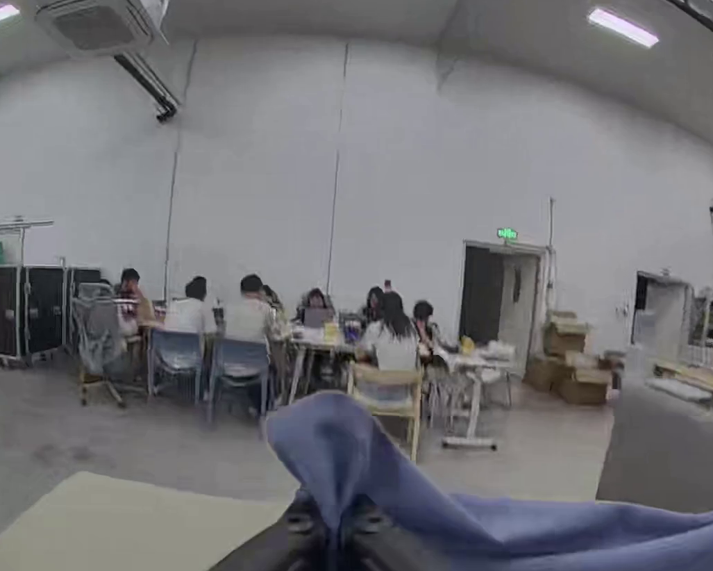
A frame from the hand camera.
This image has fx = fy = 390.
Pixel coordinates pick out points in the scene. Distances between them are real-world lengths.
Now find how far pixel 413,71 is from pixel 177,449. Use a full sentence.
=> Pixel 413,71 lies at a distance from pixel 177,449 of about 6.48m.
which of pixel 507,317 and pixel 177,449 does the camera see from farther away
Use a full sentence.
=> Ranking pixel 507,317 and pixel 177,449 by depth, the farther comes out as pixel 507,317.
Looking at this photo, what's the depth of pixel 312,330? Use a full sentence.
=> Looking through the camera, pixel 312,330 is about 4.28m away.
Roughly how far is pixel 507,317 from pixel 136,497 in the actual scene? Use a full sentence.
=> The distance from pixel 507,317 to pixel 136,497 is 6.98m.
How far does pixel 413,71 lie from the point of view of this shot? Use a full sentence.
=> From where the picture was taken, pixel 413,71 is about 6.16m away.
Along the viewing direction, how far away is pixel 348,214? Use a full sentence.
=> The picture puts pixel 348,214 at a depth of 6.05m.
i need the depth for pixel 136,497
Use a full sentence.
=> The depth at pixel 136,497 is 1.08m.
